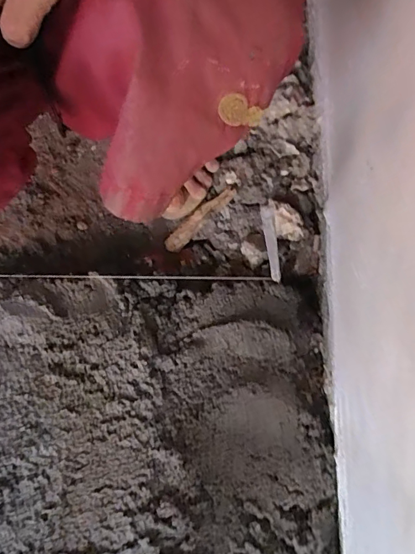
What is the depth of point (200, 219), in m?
0.575
